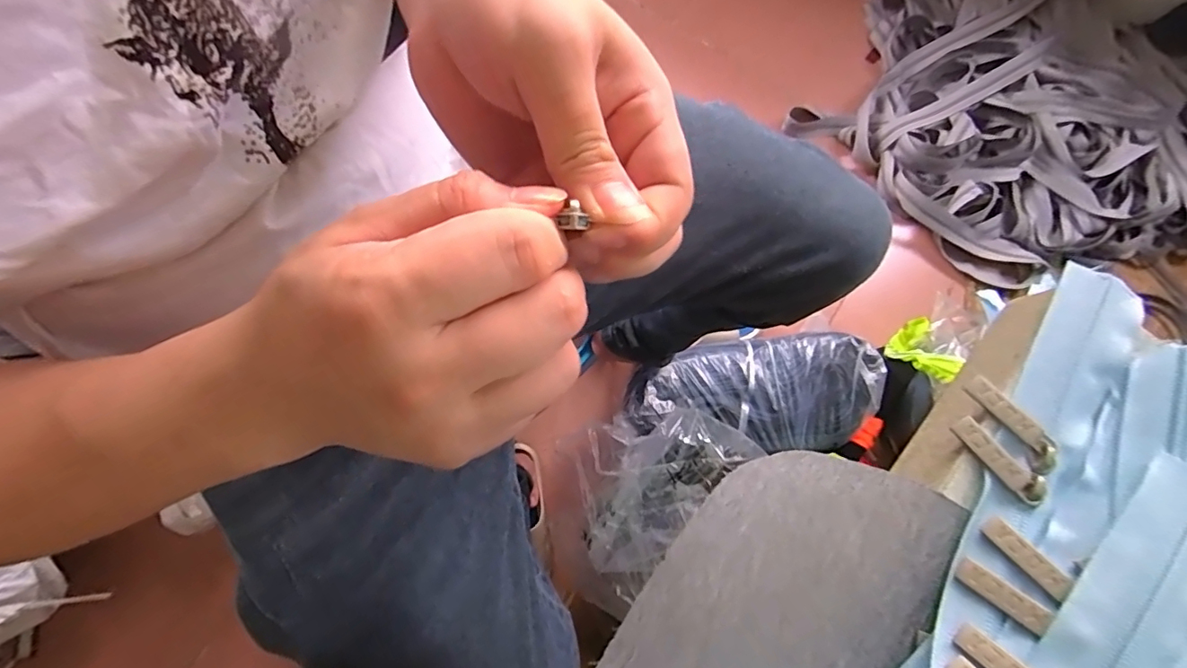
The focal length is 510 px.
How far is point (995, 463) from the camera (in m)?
0.20
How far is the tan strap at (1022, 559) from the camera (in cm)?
19.0
